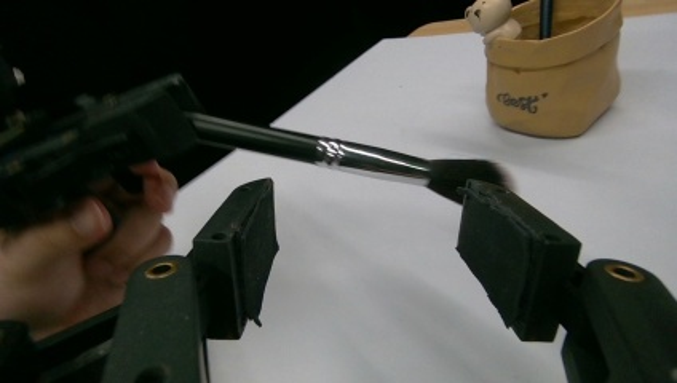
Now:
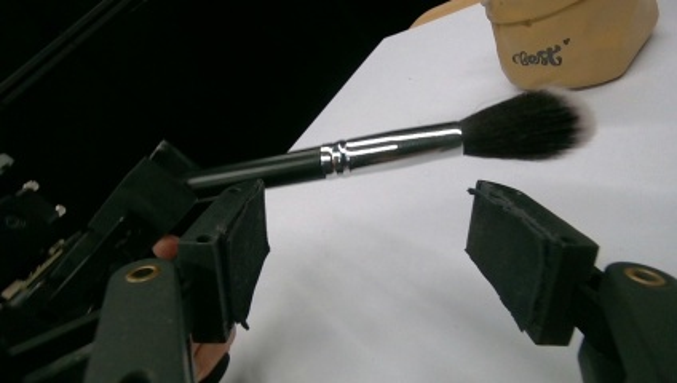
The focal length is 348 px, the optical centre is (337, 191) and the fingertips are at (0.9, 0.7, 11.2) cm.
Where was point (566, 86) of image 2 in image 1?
[534, 133]
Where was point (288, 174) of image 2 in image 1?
[283, 149]
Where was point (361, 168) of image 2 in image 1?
[348, 167]
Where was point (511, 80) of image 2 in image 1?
[491, 114]
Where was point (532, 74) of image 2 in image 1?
[510, 114]
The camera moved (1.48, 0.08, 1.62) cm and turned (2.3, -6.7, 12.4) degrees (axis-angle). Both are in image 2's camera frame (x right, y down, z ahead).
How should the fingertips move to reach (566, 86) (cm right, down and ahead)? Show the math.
In image 1: (534, 133)
Lens distortion: small
Corrected for the turn = (534, 133) rotated by (-2.3, 6.7, -12.4) degrees = (572, 95)
Parallax in y = 95 − 86 = 9 px, too small to triangulate
Depth ≈ 22.2 cm
Right of the camera = (x − centre x) × depth / focal length = (566 − 337) × 22.2 / 348 = 14.6 cm
Down from the camera = (y − centre y) × depth / focal length = (86 − 191) × 22.2 / 348 = -6.7 cm
Offset = (right, down, depth) − fingertips = (14.6, -6.7, 22.2) − (0.9, 0.7, 11.2) = (13.7, -7.4, 11.0) cm
Between the fingers? no
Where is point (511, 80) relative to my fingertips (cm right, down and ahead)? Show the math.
In image 1: (491, 114)
Lens distortion: small
Corrected for the turn = (491, 114) rotated by (-2.3, 6.7, -12.4) degrees = (520, 87)
Parallax in x = 520 − 511 = 9 px, too small to triangulate
Depth ≈ 25.4 cm
Right of the camera = (x − centre x) × depth / focal length = (511 − 337) × 25.4 / 348 = 12.7 cm
Down from the camera = (y − centre y) × depth / focal length = (80 − 191) × 25.4 / 348 = -8.1 cm
Offset = (right, down, depth) − fingertips = (12.7, -8.1, 25.4) − (0.9, 0.7, 11.2) = (11.8, -8.8, 14.2) cm
Between the fingers? no
